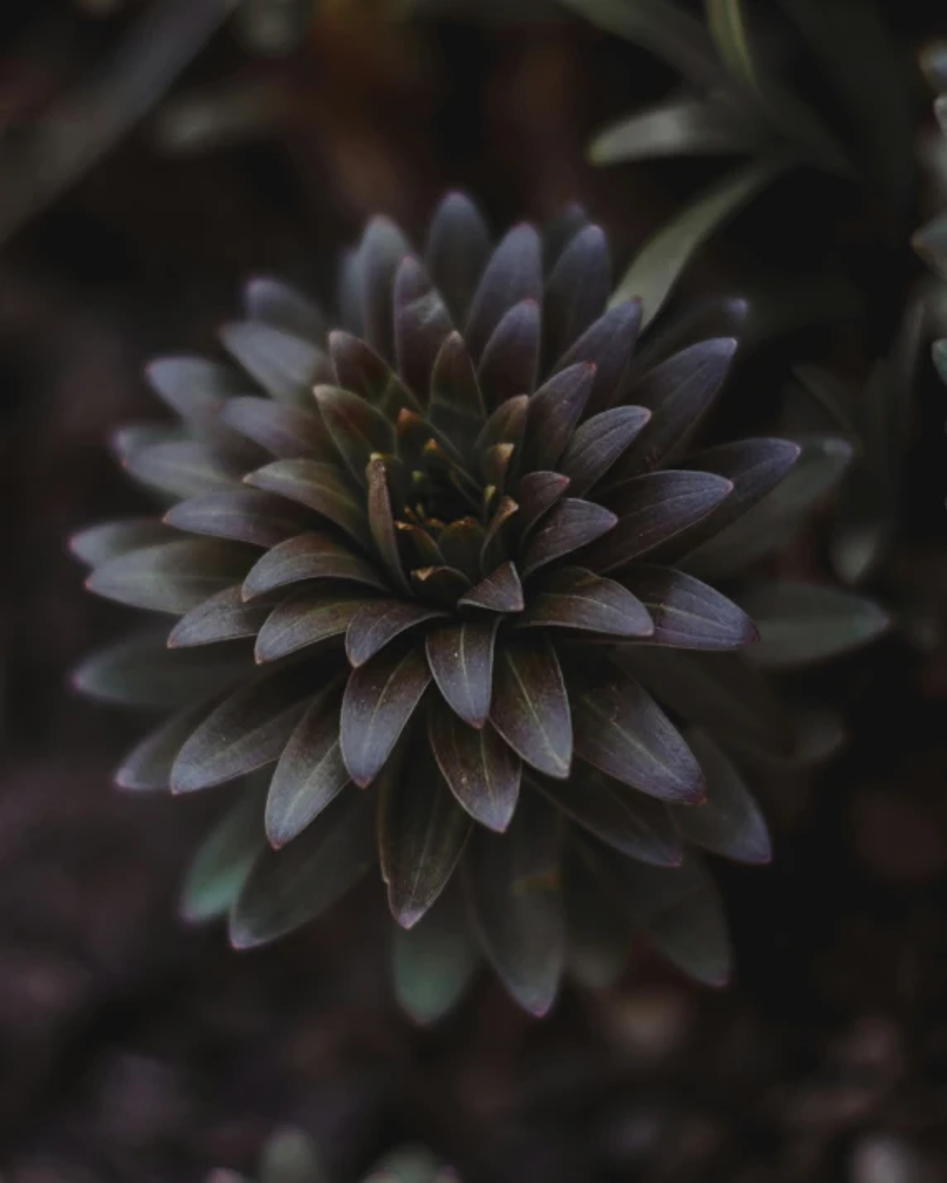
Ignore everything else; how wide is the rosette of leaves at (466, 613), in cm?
10.8 centimetres.
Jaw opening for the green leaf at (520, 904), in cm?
1.3 centimetres.
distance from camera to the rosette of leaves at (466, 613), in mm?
256 millimetres.
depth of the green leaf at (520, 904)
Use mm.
269 millimetres.
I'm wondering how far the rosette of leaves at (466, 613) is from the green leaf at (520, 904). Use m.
0.044 metres.
